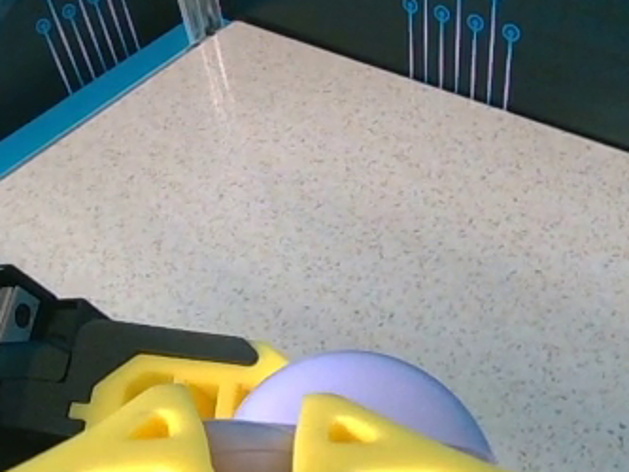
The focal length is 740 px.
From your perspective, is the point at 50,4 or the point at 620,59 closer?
the point at 620,59

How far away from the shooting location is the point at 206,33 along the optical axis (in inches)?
37.86

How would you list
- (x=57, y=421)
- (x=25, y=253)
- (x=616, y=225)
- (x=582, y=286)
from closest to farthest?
1. (x=57, y=421)
2. (x=582, y=286)
3. (x=616, y=225)
4. (x=25, y=253)

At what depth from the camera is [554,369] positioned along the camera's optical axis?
542mm

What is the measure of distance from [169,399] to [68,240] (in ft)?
2.071

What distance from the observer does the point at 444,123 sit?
2.423 ft

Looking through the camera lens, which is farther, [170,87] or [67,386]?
[170,87]

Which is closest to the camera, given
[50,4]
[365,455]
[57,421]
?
[365,455]

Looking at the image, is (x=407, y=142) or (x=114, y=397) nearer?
(x=114, y=397)

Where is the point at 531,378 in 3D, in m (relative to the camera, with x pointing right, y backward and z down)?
(0.148, -0.538, 0.097)

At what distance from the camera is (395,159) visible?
2.332 feet

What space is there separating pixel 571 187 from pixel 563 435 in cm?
23.6

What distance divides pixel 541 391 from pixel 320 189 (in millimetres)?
265

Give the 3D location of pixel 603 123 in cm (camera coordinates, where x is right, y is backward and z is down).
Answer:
(26.0, -68.6, -10.3)

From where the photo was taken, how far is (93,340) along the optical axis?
0.524 feet

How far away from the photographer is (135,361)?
0.517 feet

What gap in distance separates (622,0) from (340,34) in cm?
32.2

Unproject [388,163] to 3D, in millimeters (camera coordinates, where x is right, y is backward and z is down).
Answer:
(69, -707, -70)

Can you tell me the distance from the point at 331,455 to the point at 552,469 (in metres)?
0.458

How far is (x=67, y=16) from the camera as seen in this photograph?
818 mm

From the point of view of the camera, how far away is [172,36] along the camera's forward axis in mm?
939

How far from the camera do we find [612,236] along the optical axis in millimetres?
617

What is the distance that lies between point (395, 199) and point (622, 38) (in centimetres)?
23.0
